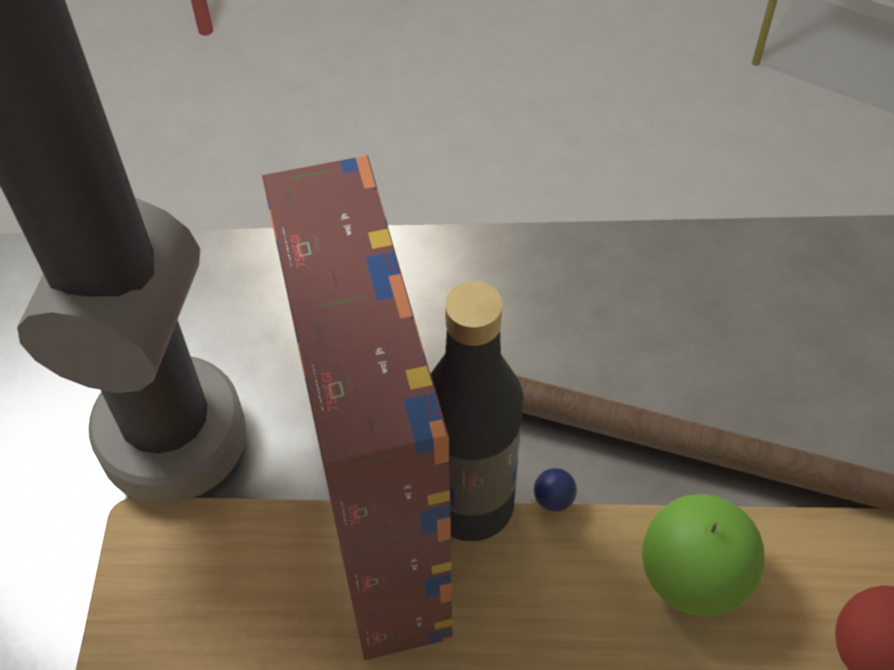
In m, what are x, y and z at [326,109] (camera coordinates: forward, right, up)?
(2.005, -0.210, 0.393)

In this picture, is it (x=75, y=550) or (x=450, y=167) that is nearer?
(x=75, y=550)

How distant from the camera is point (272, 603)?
0.753m

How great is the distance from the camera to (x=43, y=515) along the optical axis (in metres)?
0.793

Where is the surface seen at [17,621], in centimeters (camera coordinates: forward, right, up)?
(75.0, -28.0, -18.7)

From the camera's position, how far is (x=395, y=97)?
6.627ft

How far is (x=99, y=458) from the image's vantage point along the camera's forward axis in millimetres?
779

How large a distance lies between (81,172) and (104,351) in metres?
0.125

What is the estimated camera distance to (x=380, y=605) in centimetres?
66.2

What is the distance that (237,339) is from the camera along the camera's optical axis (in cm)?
87.5

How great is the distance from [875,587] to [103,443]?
509mm

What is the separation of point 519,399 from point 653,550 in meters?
0.137

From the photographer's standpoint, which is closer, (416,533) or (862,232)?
(416,533)

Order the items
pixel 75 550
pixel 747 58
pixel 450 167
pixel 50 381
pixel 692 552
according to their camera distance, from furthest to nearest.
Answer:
pixel 747 58
pixel 450 167
pixel 50 381
pixel 75 550
pixel 692 552

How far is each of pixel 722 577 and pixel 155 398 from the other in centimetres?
36.7

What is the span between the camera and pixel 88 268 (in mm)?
612

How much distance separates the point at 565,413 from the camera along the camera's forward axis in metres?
0.809

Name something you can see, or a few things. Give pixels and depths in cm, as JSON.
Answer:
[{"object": "bottle", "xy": [478, 413], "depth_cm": 65.1}, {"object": "box", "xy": [368, 401], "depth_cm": 53.2}]
